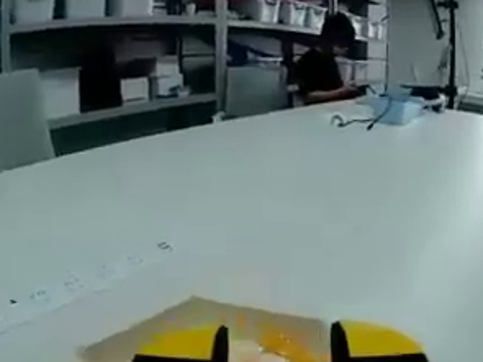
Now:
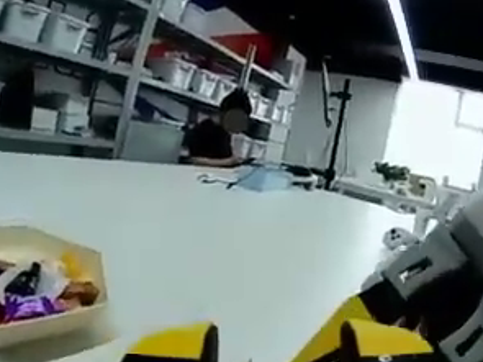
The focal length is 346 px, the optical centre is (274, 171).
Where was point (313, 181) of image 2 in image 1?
[442, 101]
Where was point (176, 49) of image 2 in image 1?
out of view
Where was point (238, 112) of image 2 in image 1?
[338, 37]
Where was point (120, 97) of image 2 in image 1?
[210, 47]
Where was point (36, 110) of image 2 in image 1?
[124, 82]
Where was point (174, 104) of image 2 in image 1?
[267, 40]
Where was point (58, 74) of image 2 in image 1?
[137, 41]
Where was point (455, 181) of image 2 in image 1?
out of view
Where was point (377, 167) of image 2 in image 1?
out of view
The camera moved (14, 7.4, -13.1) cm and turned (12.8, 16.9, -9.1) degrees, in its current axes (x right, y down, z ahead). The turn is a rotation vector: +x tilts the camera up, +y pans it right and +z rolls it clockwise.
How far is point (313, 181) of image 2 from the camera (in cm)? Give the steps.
Match in image 1: (442, 101)
Lens distortion: too large to triangulate
Depth ~ 180.1 cm
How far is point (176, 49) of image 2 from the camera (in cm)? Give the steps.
Match in image 1: out of view, so can't triangulate
Depth ~ 346.9 cm
